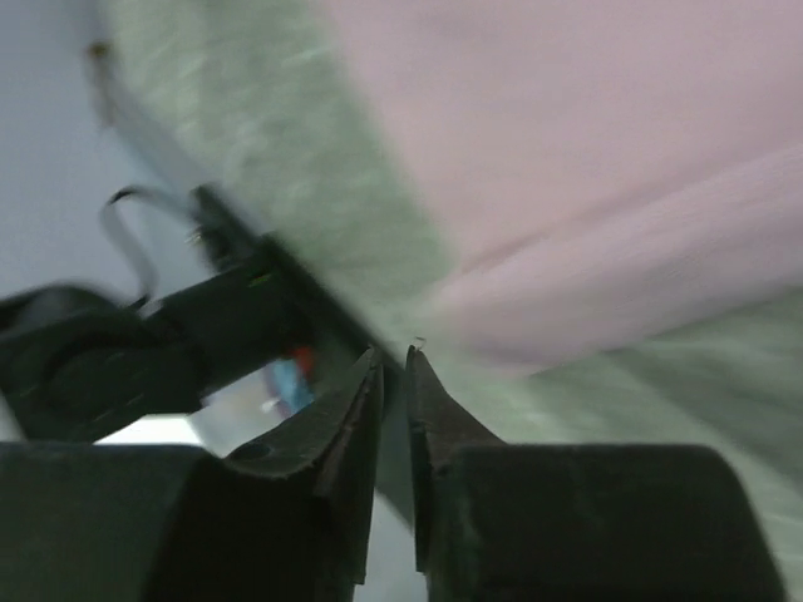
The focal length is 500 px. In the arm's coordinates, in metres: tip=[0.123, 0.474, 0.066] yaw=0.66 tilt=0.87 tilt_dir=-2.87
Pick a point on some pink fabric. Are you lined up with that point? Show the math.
Pink fabric: at (600, 153)
Going straight down, the gripper lands at: (504, 296)
Error right in the picture ~ 0.026 m
Error up in the picture ~ 0.057 m
Picture right, in the arm's axes = (cos(yaw), sin(yaw)) = (cos(0.66), sin(0.66)) = (0.790, 0.613)
Picture up, in the arm's axes = (-sin(yaw), cos(yaw)) = (-0.613, 0.790)
Move = error right * picture right + error up * picture up = 0.026 * (0.790, 0.613) + 0.057 * (-0.613, 0.790) = (-0.014, 0.061) m
Goal = tip + move = (0.123, 0.474) + (-0.014, 0.061) = (0.109, 0.535) m
Distance to move = sqrt((-0.014)**2 + 0.061**2) = 0.063 m
Lined up (within 0.02 m)? 0.063 >= 0.02, so no
